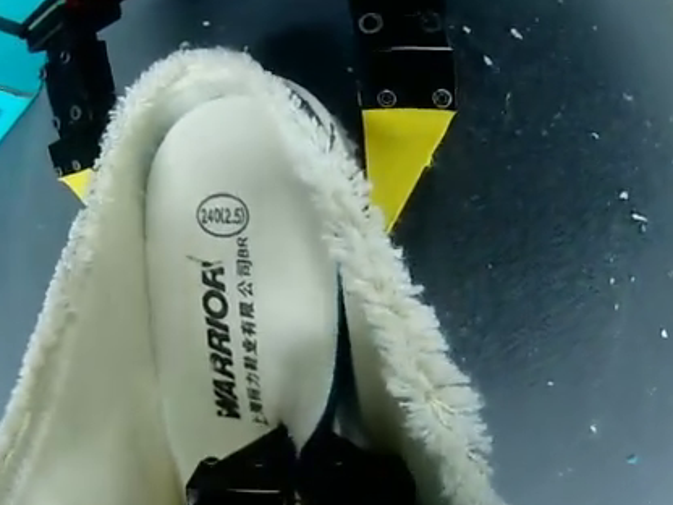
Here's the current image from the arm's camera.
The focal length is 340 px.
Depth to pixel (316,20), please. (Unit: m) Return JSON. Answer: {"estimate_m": 0.11}
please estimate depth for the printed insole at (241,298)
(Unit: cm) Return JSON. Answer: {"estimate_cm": 9}
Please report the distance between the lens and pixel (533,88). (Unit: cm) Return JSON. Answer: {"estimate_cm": 9}
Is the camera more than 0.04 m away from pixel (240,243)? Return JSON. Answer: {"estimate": true}
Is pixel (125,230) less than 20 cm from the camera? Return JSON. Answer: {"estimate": true}
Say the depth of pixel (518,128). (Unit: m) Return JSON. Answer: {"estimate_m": 0.10}
